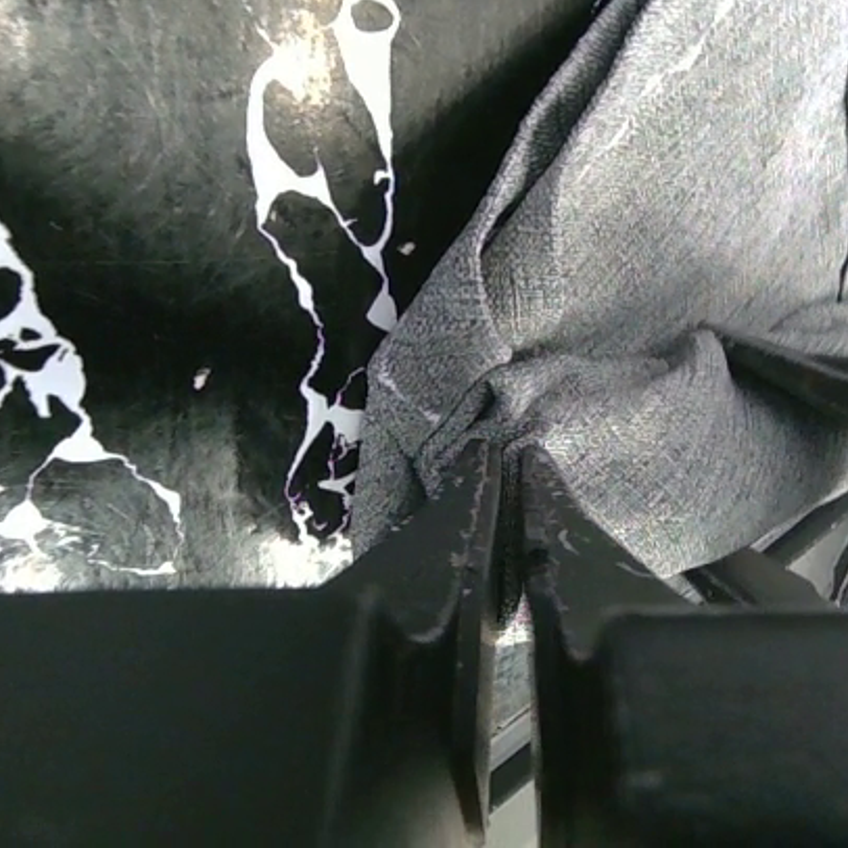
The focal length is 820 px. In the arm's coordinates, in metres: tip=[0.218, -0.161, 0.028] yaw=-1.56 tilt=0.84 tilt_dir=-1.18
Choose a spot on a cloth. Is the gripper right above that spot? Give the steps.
Cloth: pixel (692, 195)
Going straight down, the gripper lands at: (514, 459)
Offset right in the image ~ 0.075 m
Offset up in the image ~ 0.025 m
Image right, in the arm's axes = (cos(yaw), sin(yaw)) = (cos(-1.56), sin(-1.56)) = (0.011, -1.000)
Image up, in the arm's axes = (-sin(yaw), cos(yaw)) = (1.000, 0.011)
Move = offset right * image right + offset up * image up = 0.075 * (0.011, -1.000) + 0.025 * (1.000, 0.011) = (0.026, -0.075) m
New position = tip + move = (0.218, -0.161) + (0.026, -0.075) = (0.244, -0.236) m
Distance to move = sqrt(0.026**2 + (-0.075)**2) = 0.079 m
Lined up (within 0.02 m)? 0.079 >= 0.02, so no
